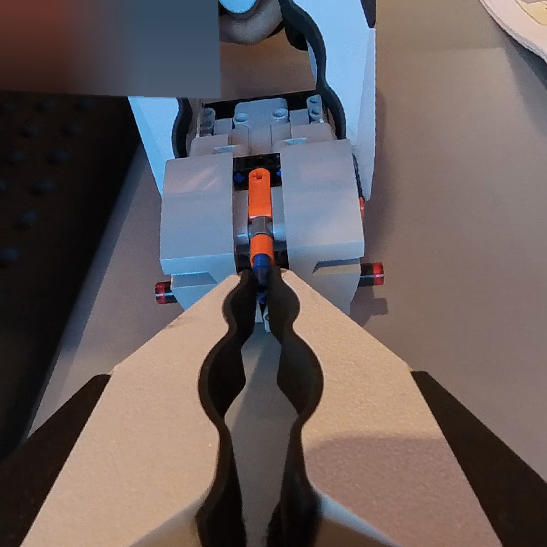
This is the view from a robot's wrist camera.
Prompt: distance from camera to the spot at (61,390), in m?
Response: 0.186 m.

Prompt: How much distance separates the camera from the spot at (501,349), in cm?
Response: 17.9 cm.

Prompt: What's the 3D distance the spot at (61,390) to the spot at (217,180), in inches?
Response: 3.9 in.

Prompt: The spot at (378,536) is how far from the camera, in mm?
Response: 63 mm.

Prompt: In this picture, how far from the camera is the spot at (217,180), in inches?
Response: 6.7 in.

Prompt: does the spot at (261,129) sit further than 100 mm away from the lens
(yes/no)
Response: Yes.

